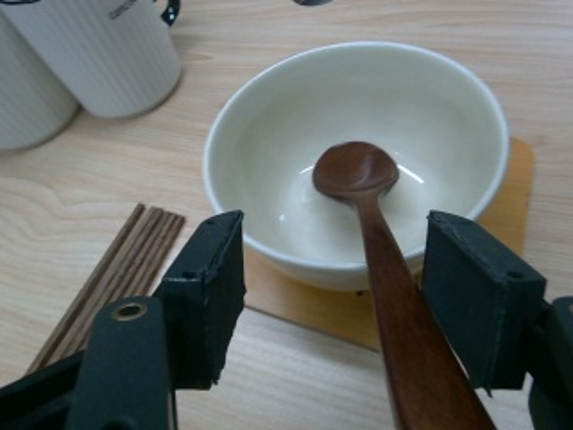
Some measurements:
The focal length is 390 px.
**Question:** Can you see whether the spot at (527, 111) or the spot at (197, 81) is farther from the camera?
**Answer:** The spot at (197, 81)

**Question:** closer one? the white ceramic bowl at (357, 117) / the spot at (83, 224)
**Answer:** The white ceramic bowl at (357, 117)

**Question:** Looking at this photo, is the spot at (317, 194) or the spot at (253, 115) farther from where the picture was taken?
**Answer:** The spot at (317, 194)

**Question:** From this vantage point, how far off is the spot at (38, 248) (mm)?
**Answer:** 252 mm

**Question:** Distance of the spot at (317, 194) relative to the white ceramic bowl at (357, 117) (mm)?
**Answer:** 47 mm

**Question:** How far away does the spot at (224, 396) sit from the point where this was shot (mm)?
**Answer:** 178 mm

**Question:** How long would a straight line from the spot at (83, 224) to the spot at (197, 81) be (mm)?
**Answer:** 142 mm

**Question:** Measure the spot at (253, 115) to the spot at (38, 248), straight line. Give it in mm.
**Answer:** 169 mm

